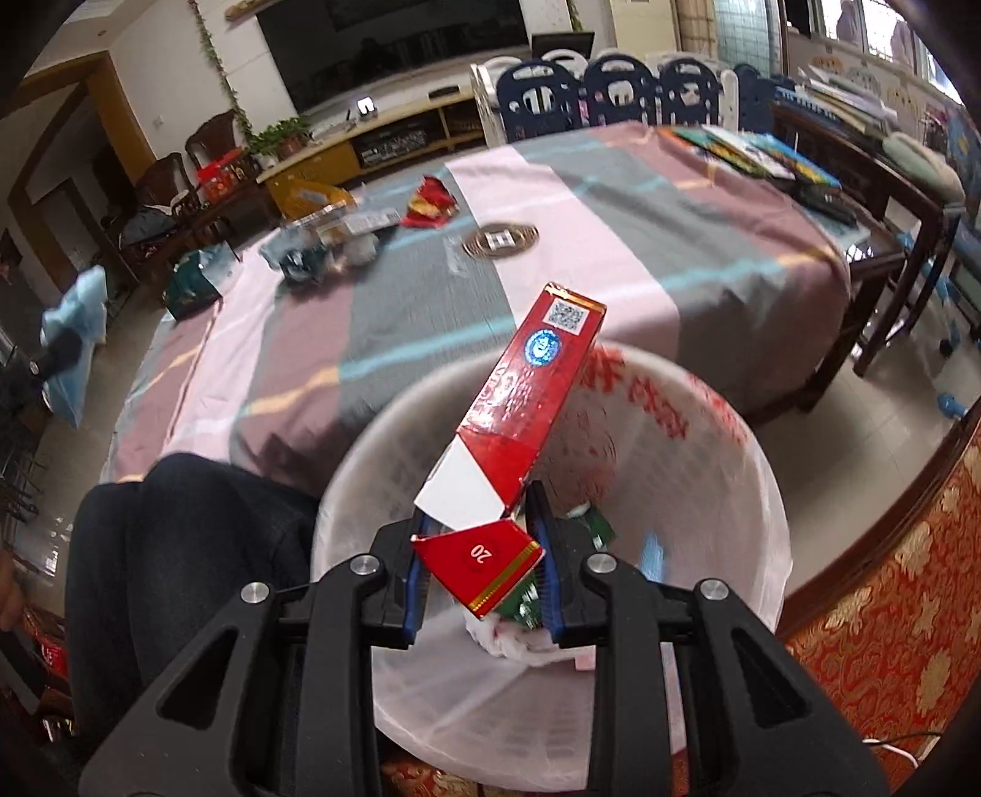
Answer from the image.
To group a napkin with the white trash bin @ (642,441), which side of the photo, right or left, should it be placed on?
right
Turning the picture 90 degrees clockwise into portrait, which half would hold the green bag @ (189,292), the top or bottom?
top
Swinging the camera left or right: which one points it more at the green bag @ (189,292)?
left
